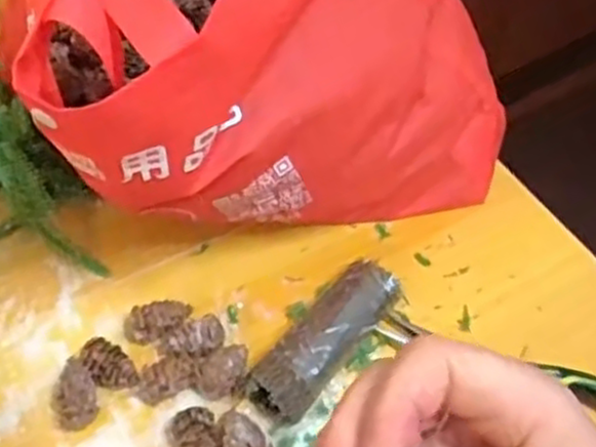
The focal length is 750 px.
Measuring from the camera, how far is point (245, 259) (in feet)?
1.63

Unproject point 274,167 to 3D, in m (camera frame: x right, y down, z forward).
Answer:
(-0.013, -0.031, 0.418)

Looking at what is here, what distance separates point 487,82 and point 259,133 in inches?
7.83

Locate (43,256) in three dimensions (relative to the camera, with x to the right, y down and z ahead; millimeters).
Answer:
(-164, 21, 498)

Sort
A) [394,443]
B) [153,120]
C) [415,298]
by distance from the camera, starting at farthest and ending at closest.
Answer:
1. [415,298]
2. [153,120]
3. [394,443]

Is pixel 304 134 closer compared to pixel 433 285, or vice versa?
pixel 304 134

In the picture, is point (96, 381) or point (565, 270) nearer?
point (96, 381)

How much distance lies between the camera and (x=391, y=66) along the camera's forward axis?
448mm

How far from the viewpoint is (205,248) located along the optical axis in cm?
50.0

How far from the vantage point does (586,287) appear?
478 millimetres

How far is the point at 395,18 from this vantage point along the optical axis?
0.45m

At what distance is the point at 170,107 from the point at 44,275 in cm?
21.2

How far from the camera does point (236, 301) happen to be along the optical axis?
47.4 centimetres

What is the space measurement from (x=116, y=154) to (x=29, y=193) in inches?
6.68

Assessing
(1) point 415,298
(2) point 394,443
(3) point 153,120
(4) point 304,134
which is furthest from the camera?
(1) point 415,298

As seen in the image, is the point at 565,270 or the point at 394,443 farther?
the point at 565,270

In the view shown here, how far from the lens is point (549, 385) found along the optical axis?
0.21m

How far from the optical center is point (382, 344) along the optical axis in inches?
17.70

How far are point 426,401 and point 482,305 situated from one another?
291mm

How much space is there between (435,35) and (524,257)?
0.16m

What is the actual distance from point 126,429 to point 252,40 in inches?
8.81

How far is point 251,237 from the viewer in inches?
20.04

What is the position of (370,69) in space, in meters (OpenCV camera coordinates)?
(0.043, -0.091, 0.441)
